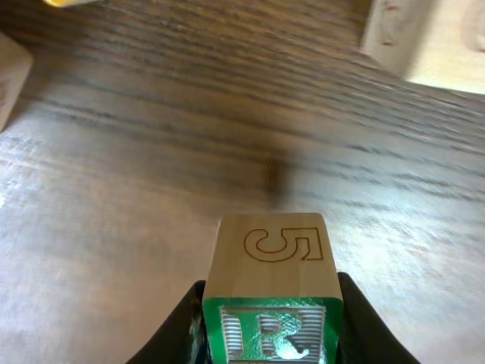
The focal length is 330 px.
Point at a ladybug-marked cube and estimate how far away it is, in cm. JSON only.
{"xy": [272, 293], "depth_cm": 7.2}
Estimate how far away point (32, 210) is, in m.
0.112
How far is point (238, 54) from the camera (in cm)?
8.9
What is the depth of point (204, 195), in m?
0.112
